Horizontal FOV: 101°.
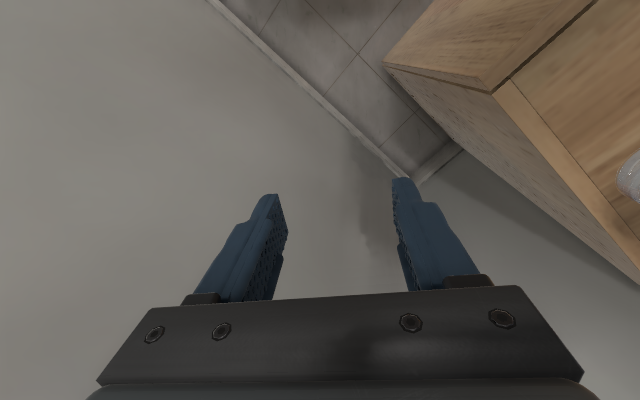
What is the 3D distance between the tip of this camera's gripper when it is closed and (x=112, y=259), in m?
0.137

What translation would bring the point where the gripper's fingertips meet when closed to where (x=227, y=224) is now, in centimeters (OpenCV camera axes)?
(-9.4, 1.8, 8.8)

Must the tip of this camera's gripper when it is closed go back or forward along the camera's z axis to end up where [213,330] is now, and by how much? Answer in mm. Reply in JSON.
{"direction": "back", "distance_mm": 90}

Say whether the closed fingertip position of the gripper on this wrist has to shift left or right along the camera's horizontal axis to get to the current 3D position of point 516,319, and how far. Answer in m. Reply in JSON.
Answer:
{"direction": "right", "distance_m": 0.030}

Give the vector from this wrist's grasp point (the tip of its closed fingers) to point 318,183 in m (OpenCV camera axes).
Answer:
(-0.012, -0.032, 0.296)

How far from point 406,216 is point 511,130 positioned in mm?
247

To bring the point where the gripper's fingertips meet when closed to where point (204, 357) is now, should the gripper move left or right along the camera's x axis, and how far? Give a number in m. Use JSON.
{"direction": "left", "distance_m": 0.035}

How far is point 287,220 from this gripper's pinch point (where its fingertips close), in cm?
16.6

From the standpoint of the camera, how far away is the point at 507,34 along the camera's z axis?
242mm

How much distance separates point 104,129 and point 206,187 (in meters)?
0.090

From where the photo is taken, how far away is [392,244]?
0.492 metres

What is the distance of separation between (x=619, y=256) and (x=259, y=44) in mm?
967

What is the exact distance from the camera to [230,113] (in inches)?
15.76

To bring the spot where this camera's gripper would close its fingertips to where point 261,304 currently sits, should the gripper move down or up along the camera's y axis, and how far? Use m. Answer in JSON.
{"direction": "down", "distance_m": 0.023}

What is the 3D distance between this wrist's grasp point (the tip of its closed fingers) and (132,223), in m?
0.141

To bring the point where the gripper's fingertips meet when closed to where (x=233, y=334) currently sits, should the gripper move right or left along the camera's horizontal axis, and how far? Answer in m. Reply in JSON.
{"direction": "left", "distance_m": 0.030}

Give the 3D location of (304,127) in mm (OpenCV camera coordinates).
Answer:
(-36, -168, 616)

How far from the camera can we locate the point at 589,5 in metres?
0.207

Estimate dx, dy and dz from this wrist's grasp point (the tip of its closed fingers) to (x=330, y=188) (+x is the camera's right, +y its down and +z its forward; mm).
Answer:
(9, -25, 317)

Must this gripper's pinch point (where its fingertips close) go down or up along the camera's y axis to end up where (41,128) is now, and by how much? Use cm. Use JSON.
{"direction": "up", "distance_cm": 5.3}
